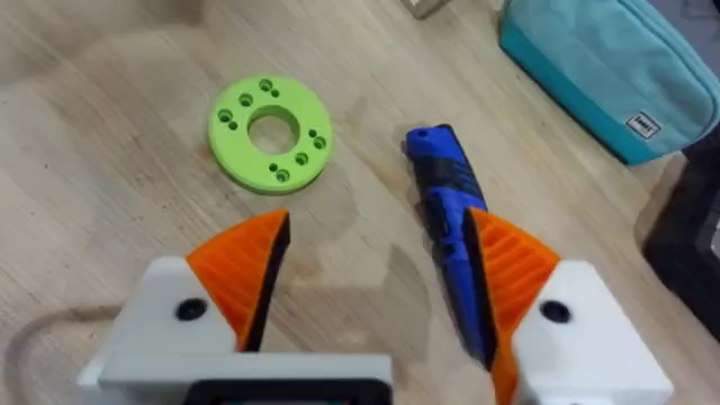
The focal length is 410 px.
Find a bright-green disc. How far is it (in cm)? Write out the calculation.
Pixel: (263, 96)
Edge pixels: (209, 134), (331, 134)
Span in pixels = 331 − 209 = 122 px
Real span ≈ 8.6 cm
Depth = focal length × real span ÷ span in pixels = 410 × 8.6 ÷ 122 = 28.9 cm
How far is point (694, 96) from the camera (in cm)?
37.8
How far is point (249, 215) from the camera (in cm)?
30.1
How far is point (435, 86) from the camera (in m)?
0.380
